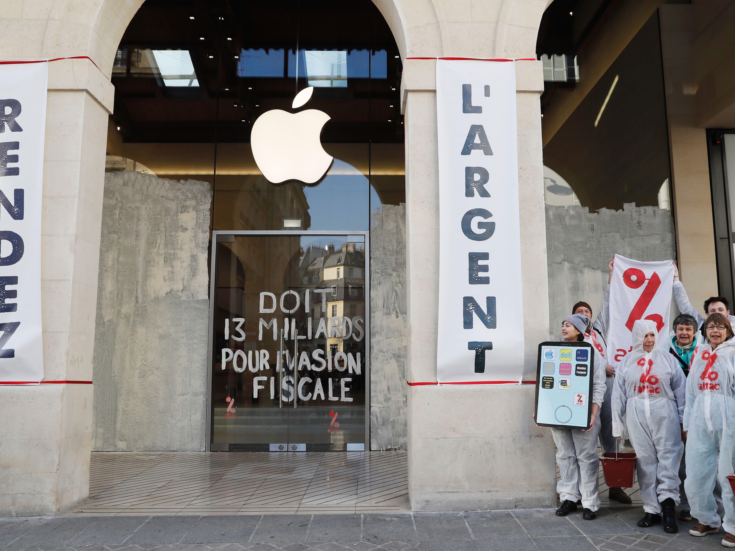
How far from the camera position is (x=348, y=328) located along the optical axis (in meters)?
8.77

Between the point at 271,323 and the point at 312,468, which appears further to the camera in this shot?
the point at 271,323

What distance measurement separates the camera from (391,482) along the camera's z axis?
647 cm

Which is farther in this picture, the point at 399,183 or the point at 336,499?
the point at 399,183

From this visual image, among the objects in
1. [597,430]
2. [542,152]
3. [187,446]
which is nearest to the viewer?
[597,430]

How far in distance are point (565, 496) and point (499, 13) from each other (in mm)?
4675

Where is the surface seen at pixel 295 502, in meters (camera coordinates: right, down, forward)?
(-0.69, 2.18, 5.69)

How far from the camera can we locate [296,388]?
28.5 ft

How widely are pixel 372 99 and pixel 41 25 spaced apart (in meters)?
4.65

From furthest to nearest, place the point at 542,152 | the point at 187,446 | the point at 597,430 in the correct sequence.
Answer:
the point at 187,446
the point at 542,152
the point at 597,430

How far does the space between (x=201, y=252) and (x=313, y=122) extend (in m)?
2.62

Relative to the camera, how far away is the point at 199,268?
29.2 feet

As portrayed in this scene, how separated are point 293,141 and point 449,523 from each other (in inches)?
240

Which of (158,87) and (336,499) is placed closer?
(336,499)

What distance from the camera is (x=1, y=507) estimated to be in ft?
17.6

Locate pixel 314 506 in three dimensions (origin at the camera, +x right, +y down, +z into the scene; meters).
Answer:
(-0.49, 2.16, 5.53)

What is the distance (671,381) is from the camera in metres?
4.95

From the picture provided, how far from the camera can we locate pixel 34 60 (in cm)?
591

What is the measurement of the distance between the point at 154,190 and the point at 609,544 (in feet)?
25.0

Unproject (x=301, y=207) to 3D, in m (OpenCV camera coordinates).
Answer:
(-1.00, -1.03, 8.97)

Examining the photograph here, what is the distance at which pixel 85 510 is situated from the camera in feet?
18.1

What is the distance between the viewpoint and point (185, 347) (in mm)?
8757

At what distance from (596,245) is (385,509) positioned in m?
5.48
